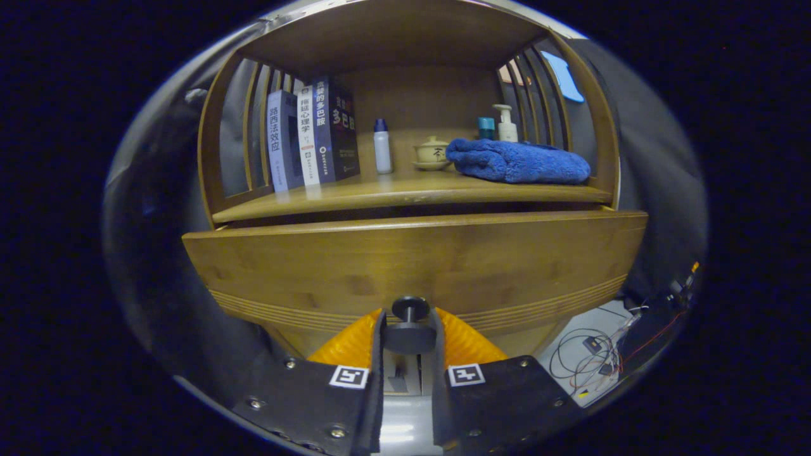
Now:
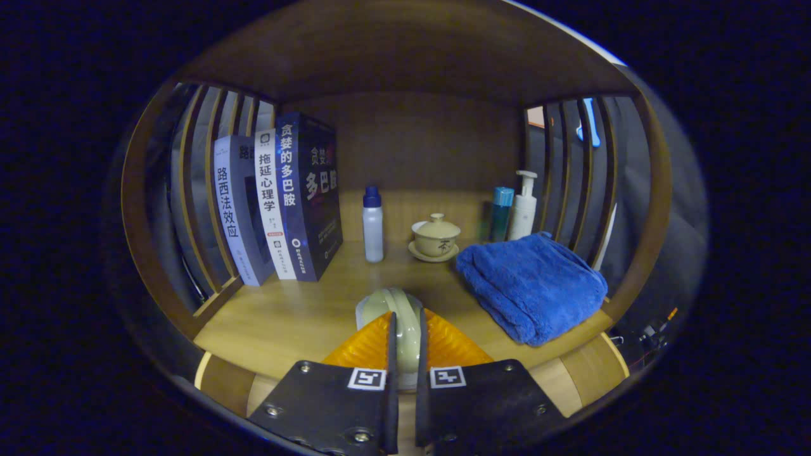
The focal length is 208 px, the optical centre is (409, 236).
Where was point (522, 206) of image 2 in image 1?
[504, 129]
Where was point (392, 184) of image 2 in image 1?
[397, 126]
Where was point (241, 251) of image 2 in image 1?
[279, 160]
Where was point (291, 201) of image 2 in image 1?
[322, 122]
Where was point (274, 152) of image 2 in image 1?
[311, 97]
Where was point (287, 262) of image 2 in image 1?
[314, 168]
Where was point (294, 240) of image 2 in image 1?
[321, 148]
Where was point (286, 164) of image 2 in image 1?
[320, 102]
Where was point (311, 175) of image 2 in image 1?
[336, 110]
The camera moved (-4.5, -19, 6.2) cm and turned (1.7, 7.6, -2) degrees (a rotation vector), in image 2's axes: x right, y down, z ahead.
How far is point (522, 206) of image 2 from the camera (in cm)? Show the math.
In image 1: (504, 129)
Lens distortion: too large to triangulate
Depth by eye ≈ 34.9 cm
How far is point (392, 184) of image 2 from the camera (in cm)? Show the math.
In image 1: (397, 126)
Lens distortion: too large to triangulate
Depth by eye ≈ 39.0 cm
